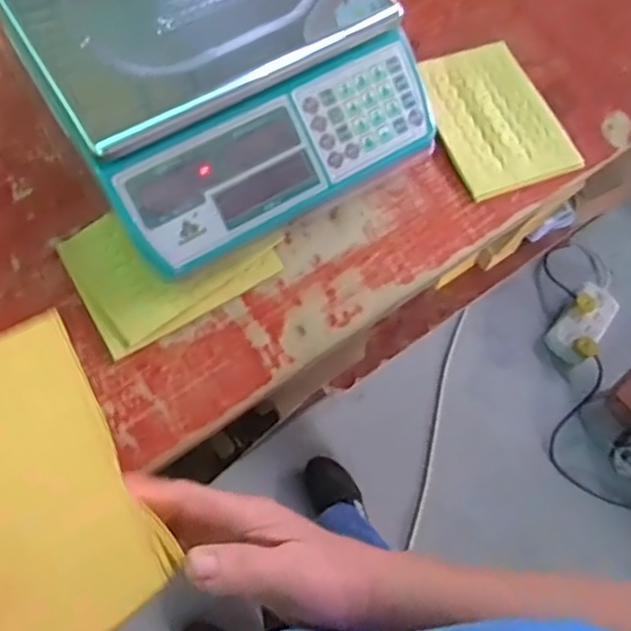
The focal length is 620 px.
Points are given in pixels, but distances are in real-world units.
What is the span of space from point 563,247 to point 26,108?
4.373 feet

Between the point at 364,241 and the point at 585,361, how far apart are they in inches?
44.16

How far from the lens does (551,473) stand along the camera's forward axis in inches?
56.33

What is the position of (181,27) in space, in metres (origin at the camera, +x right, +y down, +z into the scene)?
(-0.113, -0.242, 0.487)

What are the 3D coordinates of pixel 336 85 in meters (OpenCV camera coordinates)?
(0.017, -0.200, 0.519)

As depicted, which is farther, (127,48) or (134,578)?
(127,48)

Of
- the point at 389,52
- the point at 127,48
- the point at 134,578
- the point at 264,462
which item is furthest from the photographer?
the point at 264,462

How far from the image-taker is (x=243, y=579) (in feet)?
1.075

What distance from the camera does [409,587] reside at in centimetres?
37.2

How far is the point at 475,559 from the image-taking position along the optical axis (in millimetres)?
1390

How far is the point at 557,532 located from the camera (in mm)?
1415

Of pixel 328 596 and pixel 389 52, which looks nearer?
pixel 328 596

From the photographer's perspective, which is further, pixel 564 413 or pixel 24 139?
pixel 564 413

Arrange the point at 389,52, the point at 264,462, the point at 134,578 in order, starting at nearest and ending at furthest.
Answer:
the point at 134,578, the point at 389,52, the point at 264,462

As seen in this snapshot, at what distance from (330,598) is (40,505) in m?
0.156

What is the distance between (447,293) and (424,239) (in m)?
0.639

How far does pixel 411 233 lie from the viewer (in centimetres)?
56.6

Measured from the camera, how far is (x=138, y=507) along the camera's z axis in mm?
334

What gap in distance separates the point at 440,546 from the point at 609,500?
0.363 metres

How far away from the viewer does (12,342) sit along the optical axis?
33.7 centimetres

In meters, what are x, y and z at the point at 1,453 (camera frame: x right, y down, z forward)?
(-0.161, 0.069, 0.318)

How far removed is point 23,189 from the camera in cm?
52.8

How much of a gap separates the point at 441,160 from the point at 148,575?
1.455 feet
